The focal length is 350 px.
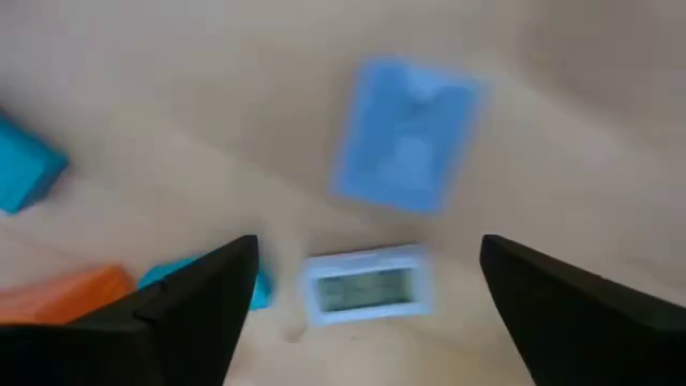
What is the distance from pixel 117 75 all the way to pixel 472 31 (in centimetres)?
15.1

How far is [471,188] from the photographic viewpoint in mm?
165

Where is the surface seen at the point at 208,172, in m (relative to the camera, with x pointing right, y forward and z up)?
(-0.064, 0.167, 0.009)

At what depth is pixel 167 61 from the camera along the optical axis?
148 millimetres

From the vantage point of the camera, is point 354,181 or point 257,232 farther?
point 257,232

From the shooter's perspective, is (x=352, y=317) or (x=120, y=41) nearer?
(x=120, y=41)

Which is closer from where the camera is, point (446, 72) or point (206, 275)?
point (206, 275)

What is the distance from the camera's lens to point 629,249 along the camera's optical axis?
0.573 feet

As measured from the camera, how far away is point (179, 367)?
0.066 m

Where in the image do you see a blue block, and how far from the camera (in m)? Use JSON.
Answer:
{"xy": [406, 133], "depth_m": 0.129}

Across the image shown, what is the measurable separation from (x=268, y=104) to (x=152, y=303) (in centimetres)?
10.7

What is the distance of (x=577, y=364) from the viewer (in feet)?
0.230

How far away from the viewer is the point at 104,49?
0.482 feet

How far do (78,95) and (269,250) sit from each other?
113 millimetres

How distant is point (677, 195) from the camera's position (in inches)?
6.40

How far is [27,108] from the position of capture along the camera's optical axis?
0.158m

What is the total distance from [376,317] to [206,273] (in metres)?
0.142

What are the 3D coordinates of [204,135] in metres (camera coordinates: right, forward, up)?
(-0.063, 0.160, 0.025)
